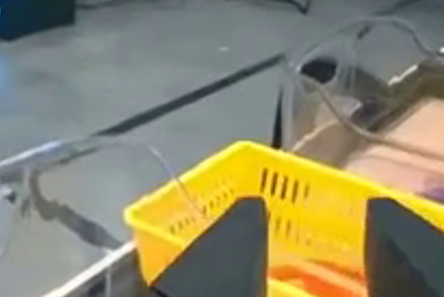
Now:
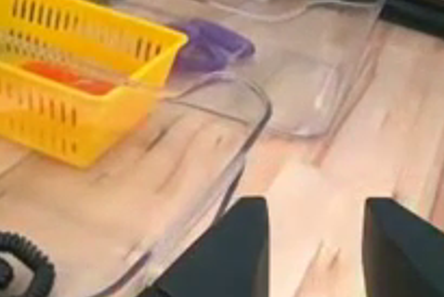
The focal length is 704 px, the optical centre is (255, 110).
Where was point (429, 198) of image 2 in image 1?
out of view
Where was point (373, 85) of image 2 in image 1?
out of view
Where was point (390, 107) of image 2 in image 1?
out of view
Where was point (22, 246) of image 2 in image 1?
out of view
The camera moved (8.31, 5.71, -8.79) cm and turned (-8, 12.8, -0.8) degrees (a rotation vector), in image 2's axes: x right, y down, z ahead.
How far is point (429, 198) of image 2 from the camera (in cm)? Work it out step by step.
Same point in image 1: out of view, so can't triangulate
Estimated depth ≈ 45.8 cm
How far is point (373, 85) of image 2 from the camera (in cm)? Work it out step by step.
Same point in image 1: out of view, so can't triangulate
Estimated depth ≈ 59.2 cm
